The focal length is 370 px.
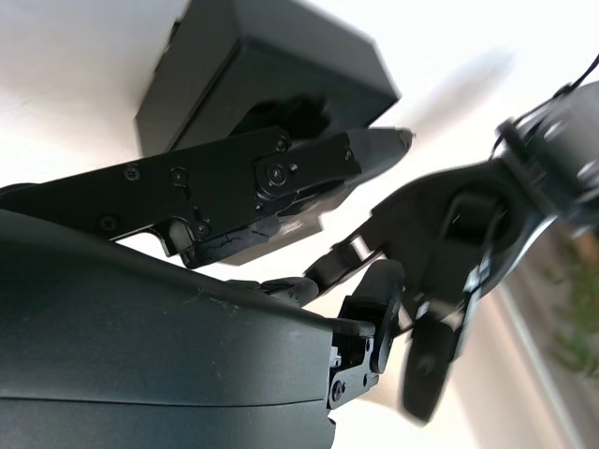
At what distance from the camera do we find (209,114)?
133mm

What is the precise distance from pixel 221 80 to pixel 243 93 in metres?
0.010

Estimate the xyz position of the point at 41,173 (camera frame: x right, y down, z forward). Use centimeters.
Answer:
(-14.3, -2.8, 19.5)

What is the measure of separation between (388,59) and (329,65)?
0.243ft

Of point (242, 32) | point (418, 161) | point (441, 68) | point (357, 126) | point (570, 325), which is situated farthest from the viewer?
point (570, 325)

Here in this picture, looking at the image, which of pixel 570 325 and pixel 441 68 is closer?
pixel 441 68

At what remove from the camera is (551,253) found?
6.687ft

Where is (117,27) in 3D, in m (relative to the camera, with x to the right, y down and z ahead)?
(-0.069, -0.072, 0.133)

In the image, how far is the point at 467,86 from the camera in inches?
9.51

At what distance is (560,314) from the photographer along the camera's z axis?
203.2 centimetres

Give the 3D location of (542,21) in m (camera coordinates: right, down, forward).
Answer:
(0.133, -0.116, 0.207)

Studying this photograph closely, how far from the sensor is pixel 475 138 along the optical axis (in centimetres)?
32.1

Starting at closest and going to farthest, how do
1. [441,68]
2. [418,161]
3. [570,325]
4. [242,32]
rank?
[242,32]
[441,68]
[418,161]
[570,325]

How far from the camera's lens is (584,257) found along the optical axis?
6.583 ft

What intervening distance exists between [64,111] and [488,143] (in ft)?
1.074

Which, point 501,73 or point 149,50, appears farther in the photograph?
point 501,73

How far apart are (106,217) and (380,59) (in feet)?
0.468

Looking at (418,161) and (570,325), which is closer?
(418,161)

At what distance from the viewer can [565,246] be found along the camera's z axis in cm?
202.4

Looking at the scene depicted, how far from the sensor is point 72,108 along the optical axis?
0.526ft

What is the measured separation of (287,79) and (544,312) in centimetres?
239.9

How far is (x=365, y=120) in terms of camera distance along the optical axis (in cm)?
16.8

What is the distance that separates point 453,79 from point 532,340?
2290mm
